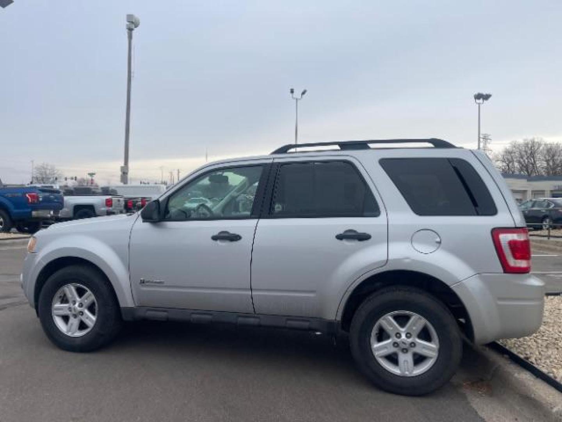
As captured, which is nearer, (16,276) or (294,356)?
(294,356)

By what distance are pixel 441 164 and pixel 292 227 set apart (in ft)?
4.42

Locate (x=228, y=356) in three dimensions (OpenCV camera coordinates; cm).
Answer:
(-51, 142, 500)

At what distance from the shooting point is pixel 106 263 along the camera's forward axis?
15.8 ft

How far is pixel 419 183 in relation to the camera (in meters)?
4.26

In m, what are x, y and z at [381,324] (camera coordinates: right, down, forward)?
(0.80, 0.91, 4.12)

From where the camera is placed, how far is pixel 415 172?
14.1 feet

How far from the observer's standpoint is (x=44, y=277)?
512 centimetres

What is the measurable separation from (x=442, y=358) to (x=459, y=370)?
85 centimetres

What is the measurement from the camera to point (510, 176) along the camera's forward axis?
221 feet

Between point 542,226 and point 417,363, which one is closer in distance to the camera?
point 417,363

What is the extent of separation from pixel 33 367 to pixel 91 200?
14922 mm

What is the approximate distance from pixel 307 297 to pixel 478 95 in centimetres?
3469

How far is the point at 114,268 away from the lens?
4793 mm

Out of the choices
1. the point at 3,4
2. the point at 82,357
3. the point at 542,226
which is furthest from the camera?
the point at 542,226

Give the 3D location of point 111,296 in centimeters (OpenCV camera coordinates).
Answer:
(-161, 81, 488)

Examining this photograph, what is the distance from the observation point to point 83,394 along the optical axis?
4.01m

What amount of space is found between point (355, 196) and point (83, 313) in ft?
9.29

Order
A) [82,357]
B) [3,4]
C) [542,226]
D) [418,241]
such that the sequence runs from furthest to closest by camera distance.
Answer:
[542,226], [3,4], [82,357], [418,241]

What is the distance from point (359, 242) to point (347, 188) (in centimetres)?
51

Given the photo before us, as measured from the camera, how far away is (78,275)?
16.0 ft

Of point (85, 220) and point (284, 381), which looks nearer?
point (284, 381)

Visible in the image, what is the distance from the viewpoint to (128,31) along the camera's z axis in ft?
65.0
